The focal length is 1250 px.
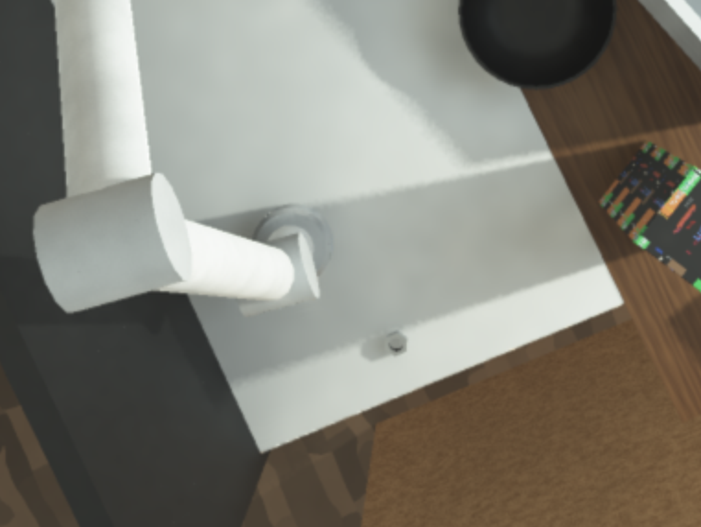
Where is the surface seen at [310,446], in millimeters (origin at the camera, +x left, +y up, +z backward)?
(62, -280, -1934)

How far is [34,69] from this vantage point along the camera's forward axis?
0.99 metres

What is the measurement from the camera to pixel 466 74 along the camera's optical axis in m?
1.09

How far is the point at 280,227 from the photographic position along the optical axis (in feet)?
3.60

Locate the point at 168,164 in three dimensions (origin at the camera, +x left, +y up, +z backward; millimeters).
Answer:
(164, 89, -1127)

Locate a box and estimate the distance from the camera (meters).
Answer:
[679,216], 0.902 meters

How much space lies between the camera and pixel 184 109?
1117mm

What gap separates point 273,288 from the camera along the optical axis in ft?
2.96

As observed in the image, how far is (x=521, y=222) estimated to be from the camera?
1.12m

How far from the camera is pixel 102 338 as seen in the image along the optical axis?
2.944 feet

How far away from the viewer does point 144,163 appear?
2.039ft
